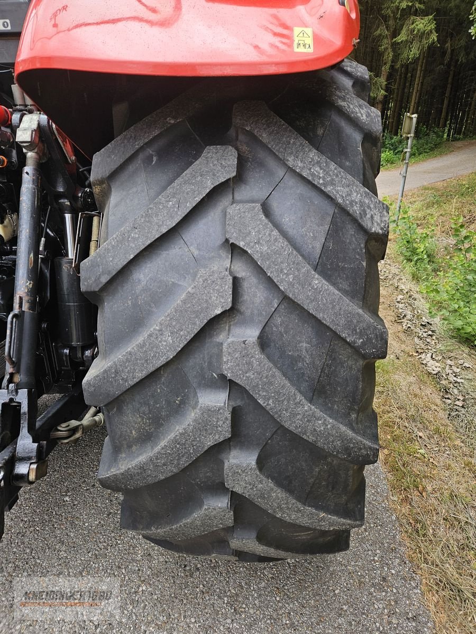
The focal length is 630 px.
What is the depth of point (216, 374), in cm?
133.5
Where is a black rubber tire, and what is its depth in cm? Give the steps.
Location: (241, 316)
Edges: (226, 556), (256, 80)
Size in pixels = √((256 − 226)² + (556 − 80)²) = 477 px
Physical size ≈ 103.7 cm
Depth = focal length × physical size / size in pixels = 630 × 103.7 / 477 = 137.0 cm
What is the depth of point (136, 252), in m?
1.35
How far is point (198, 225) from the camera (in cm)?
134.8
